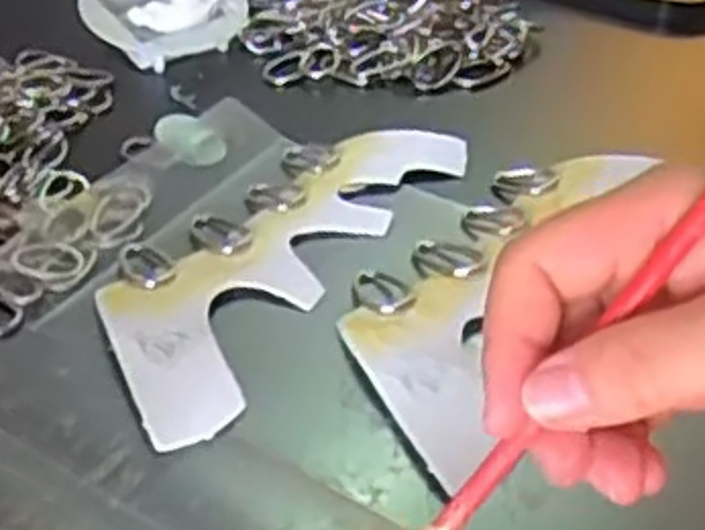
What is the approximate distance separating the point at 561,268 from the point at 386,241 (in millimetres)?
214

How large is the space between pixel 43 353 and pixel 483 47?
0.974ft

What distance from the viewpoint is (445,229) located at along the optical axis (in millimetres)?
498

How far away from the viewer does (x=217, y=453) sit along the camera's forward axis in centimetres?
39.3

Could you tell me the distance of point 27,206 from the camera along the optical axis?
48.9cm

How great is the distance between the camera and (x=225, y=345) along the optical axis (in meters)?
0.431

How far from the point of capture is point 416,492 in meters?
0.383

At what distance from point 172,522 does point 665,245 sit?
0.602 feet

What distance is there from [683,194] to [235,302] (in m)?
0.218

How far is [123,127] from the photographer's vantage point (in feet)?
1.812

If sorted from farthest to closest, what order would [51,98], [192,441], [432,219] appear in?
[51,98]
[432,219]
[192,441]

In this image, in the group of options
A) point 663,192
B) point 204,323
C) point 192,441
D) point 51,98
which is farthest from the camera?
point 51,98

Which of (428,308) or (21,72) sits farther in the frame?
(21,72)

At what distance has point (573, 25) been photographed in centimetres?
64.8

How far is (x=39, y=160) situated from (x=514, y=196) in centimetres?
21.3

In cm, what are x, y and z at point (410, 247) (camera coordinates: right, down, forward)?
(2.4, -0.7, 48.6)

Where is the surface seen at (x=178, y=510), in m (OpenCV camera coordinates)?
(-0.056, 0.079, 0.372)

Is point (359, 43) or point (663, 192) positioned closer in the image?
point (663, 192)

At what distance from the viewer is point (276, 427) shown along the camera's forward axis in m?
0.406

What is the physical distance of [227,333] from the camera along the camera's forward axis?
1.435 feet

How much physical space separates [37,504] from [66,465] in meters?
0.018

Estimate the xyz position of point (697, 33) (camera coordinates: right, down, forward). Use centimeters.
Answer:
(18.7, -12.6, 64.8)

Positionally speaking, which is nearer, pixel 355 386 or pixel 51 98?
pixel 355 386
